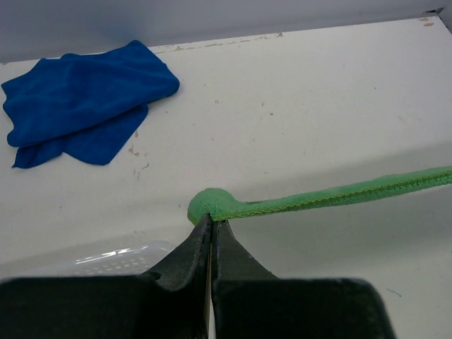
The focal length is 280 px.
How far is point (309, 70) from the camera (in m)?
0.586
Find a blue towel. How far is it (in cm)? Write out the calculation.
Location: (78, 105)
Edges: (13, 123), (176, 91)
Span in the image = √((176 − 13)² + (123 − 91)²) = 166 px
Real span ≈ 27.8 cm
Distance = focal length × real span ÷ span in the image = 280 × 27.8 ÷ 166 = 46.9 cm
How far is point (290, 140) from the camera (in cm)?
51.5
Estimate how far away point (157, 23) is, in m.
0.534
